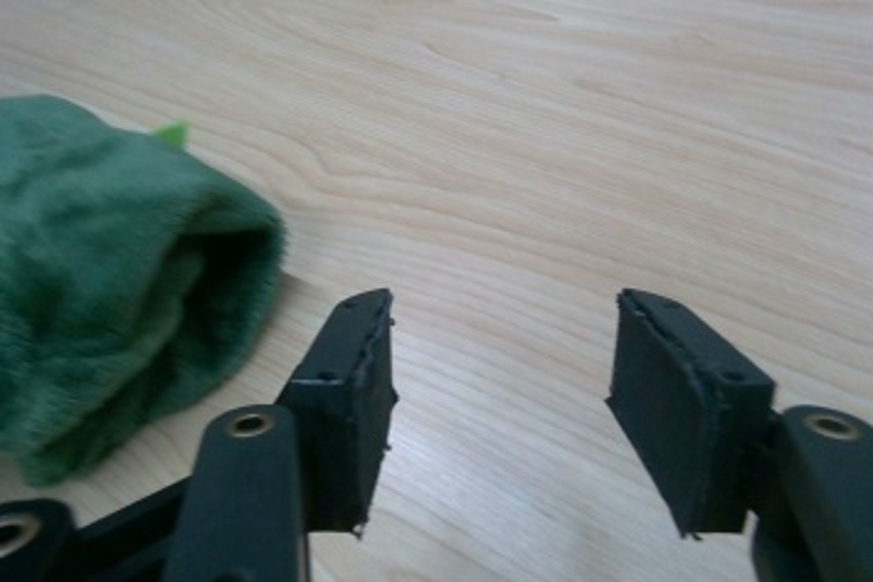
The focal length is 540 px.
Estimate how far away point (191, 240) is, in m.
0.161
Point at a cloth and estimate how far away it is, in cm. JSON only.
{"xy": [112, 247], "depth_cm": 14.6}
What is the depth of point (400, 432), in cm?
16.0
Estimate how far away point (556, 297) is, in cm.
18.4
